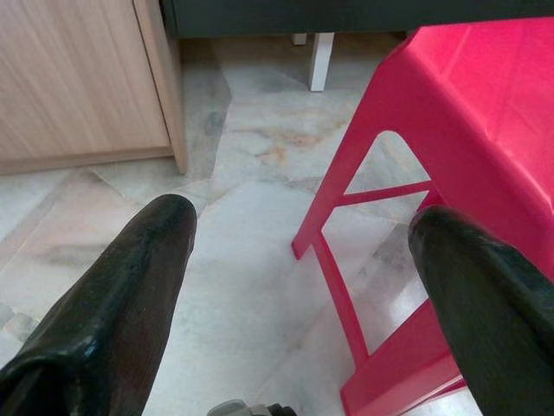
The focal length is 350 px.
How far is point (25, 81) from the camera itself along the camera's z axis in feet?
1.773

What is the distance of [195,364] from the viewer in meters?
0.562

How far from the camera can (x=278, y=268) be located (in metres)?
0.669

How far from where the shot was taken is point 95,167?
783 mm

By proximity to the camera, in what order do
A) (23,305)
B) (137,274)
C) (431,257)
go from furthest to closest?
(23,305), (431,257), (137,274)

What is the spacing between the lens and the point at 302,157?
843 millimetres

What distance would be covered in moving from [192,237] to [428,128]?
258 mm

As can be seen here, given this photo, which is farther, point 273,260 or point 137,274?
point 273,260

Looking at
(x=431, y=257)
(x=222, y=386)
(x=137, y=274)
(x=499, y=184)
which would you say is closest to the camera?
(x=137, y=274)

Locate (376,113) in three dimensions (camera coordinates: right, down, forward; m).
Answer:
(0.101, -0.097, 0.365)

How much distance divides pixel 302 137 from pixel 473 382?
32.84 inches

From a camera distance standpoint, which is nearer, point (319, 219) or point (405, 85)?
point (405, 85)

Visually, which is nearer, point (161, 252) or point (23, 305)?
point (161, 252)

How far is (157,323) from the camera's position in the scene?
7.5cm

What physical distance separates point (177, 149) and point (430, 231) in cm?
68.7

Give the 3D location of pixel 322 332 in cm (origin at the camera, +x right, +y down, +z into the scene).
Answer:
(7.4, 21.4, 60.4)

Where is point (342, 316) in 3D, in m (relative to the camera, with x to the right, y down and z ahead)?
(0.093, 0.161, 0.519)

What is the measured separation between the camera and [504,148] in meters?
0.241

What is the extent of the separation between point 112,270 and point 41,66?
61.1cm

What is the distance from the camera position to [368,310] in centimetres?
63.1

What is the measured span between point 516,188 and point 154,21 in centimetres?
56.3

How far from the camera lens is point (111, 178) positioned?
30.21 inches

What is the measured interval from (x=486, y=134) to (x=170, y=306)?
0.252 metres
